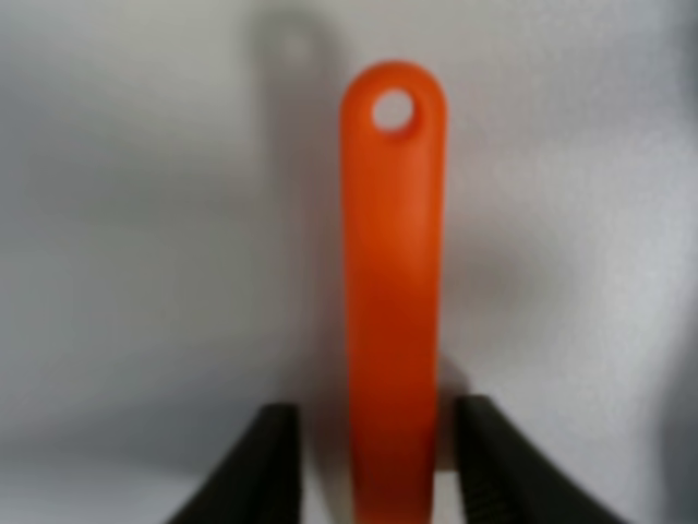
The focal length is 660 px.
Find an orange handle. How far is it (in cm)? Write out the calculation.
Pixel: (393, 274)
Edges: (345, 292), (438, 292)
Size in pixels = 438 - 345 = 93 px
Real size ≈ 1.4 cm
Distance = focal length × real size / size in pixels = 660 × 1.4 / 93 = 9.9 cm
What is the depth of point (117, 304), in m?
0.11
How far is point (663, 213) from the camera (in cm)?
11.1
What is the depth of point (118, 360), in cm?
11.5
